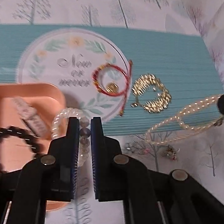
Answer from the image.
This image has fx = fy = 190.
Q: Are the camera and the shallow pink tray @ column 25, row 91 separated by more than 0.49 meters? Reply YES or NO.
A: NO.
